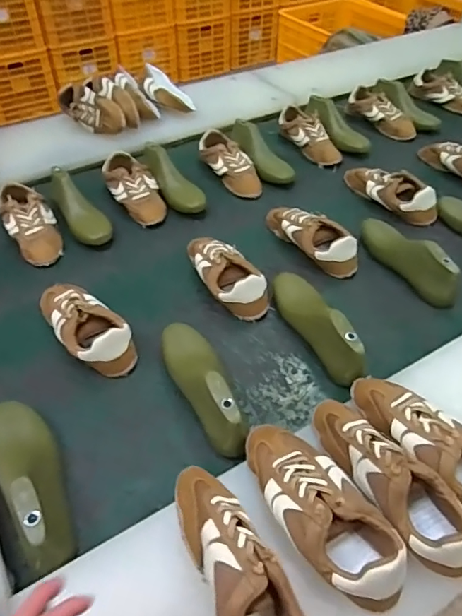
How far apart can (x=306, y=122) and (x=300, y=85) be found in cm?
28.8

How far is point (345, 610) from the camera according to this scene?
50.2cm

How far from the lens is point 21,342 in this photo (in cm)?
80.6

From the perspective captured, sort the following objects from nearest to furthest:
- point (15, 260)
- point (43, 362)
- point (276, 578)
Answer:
point (276, 578) → point (43, 362) → point (15, 260)

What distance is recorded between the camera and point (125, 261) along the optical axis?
970 millimetres

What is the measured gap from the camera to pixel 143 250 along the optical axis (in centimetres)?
98.5

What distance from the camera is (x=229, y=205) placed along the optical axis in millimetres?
1090

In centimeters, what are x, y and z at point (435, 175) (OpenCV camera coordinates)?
(51.0, -33.0, 119.7)

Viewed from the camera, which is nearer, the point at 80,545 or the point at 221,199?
the point at 80,545

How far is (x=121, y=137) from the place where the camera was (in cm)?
122.9

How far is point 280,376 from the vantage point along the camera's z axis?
75.9cm

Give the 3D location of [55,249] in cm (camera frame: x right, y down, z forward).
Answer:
(-35.2, -11.8, 96.2)

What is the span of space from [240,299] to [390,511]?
407 mm

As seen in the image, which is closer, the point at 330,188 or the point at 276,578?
the point at 276,578

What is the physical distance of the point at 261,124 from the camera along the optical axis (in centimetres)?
132.5

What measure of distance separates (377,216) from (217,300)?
460 millimetres

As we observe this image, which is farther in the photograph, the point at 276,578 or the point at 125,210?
the point at 125,210

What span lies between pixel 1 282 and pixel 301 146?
787 mm

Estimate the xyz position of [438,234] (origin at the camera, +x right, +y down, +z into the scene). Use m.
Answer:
(0.435, -0.155, 1.009)

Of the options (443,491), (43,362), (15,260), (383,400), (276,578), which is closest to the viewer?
(276,578)

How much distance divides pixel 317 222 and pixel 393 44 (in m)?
1.202

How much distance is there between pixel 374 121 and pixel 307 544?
1.167m

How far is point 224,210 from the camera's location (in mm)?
1075
